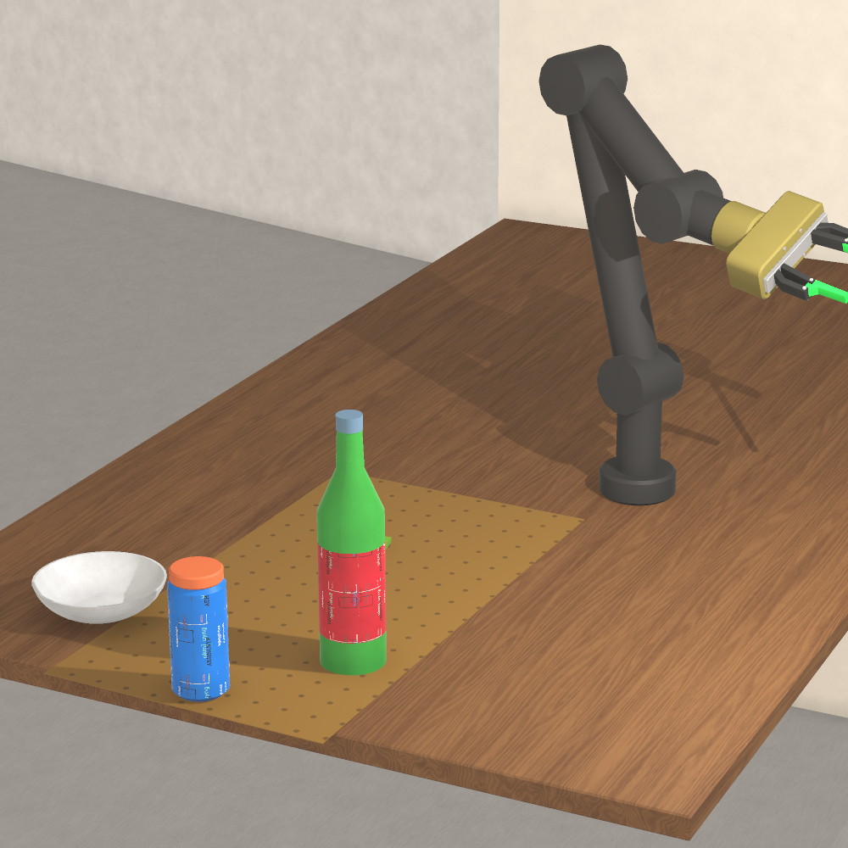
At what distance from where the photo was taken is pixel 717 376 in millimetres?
3730

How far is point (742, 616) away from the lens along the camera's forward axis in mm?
2956

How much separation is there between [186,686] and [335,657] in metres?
0.176

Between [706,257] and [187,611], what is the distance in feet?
5.955

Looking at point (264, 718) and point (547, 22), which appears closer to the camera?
point (264, 718)

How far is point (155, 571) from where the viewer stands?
3.000 metres

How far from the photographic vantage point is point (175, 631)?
8.950ft

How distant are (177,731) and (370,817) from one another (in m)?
0.470

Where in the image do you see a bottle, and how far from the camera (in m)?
[351, 560], 2.763 m

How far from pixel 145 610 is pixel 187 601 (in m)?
0.283

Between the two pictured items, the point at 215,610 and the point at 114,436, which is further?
the point at 114,436

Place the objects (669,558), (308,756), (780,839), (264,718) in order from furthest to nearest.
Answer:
(308,756), (780,839), (669,558), (264,718)

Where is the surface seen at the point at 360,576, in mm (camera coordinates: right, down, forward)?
(-70, 169, 2772)

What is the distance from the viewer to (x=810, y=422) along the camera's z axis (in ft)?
11.649

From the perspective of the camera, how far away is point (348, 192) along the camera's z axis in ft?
23.848

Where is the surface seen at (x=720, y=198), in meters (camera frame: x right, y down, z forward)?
(0.365, -0.277, 3.069)

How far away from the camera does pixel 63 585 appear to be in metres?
3.004

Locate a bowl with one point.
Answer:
(99, 585)

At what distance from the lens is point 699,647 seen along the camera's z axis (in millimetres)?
2879
